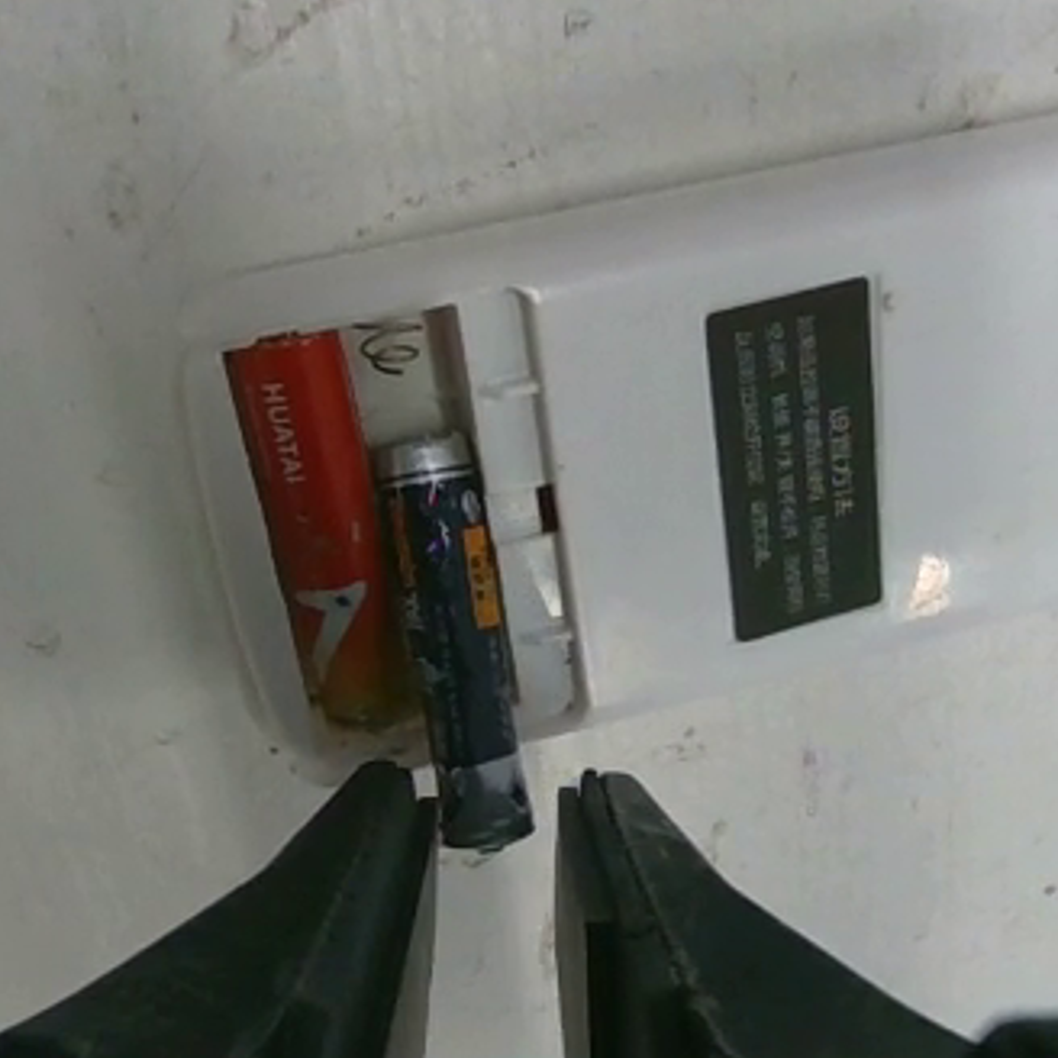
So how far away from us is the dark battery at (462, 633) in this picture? About 13.9 cm.
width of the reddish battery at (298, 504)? About 1.1 cm.
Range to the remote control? About 14.4 cm.
